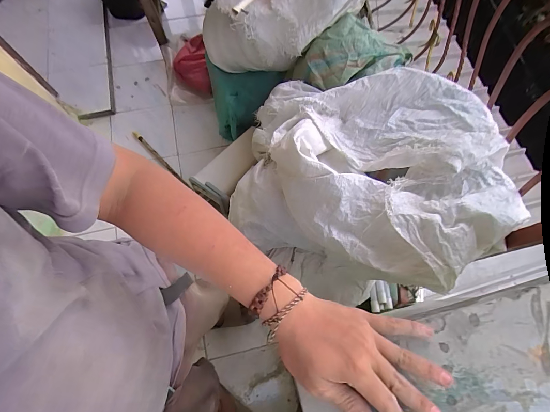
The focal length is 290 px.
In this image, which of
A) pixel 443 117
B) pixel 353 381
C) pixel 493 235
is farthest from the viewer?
pixel 443 117

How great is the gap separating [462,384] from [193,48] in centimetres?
172.7

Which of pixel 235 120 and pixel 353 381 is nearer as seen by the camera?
pixel 353 381

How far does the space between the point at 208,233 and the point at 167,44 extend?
1703mm

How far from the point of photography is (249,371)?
1.075 metres

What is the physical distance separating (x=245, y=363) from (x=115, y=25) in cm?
210.5

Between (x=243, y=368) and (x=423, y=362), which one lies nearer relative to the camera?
(x=423, y=362)

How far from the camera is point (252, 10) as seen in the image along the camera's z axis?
3.155ft

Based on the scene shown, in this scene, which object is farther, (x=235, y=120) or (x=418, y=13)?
(x=418, y=13)

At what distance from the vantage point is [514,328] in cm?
29.8

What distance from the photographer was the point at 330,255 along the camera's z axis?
2.509ft

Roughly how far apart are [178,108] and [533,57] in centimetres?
139.3

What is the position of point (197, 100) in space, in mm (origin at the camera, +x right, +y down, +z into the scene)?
(-401, -542, 1497)

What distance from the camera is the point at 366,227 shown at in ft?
1.963

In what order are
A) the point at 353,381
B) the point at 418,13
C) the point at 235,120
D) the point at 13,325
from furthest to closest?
the point at 418,13 → the point at 235,120 → the point at 353,381 → the point at 13,325

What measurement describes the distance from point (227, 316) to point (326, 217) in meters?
0.705

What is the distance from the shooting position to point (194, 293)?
54.0cm

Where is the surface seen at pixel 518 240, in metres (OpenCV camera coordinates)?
(0.467, 0.066, 0.558)

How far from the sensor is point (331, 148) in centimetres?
75.7

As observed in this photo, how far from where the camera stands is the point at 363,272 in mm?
722

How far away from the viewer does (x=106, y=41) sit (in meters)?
1.701

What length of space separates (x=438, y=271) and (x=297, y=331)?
1.200 feet

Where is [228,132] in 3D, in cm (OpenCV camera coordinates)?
(-21.7, -33.9, 134.8)
